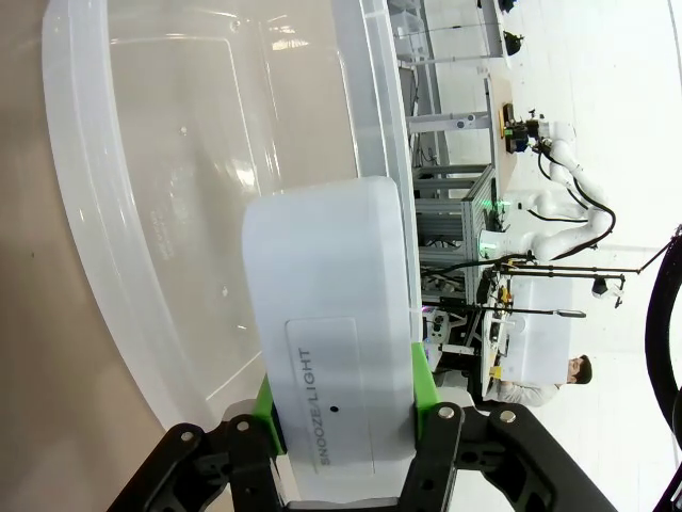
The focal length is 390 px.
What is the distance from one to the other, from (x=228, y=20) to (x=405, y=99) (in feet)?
9.783

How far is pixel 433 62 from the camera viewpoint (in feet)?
9.986

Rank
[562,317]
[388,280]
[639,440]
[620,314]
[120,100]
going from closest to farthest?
[388,280] → [120,100] → [562,317] → [639,440] → [620,314]

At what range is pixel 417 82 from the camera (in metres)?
3.148

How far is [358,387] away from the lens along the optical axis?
0.357 feet

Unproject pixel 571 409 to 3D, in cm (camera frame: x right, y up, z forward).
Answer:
(196.4, -127.3, 280.4)

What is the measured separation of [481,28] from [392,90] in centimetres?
341.5

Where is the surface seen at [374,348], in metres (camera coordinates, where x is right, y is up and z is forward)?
(0.008, -0.024, 0.106)

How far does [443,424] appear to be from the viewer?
0.098 m

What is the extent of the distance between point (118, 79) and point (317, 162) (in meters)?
0.199

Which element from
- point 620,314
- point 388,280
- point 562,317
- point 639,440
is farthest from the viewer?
point 620,314

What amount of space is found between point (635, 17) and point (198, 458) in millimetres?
3797

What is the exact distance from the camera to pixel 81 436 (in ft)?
0.526

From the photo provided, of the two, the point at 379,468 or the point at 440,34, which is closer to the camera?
the point at 379,468

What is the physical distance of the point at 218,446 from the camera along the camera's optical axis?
0.099m

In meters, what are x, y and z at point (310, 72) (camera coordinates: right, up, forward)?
(-0.031, 0.171, 0.319)

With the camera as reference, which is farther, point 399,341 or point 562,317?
point 562,317

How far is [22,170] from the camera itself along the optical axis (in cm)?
13.1

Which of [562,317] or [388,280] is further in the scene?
[562,317]

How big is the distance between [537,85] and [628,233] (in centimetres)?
149.3

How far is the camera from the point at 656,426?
7.751 feet

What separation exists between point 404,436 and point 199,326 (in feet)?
0.551

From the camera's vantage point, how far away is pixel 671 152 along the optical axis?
7.603 ft
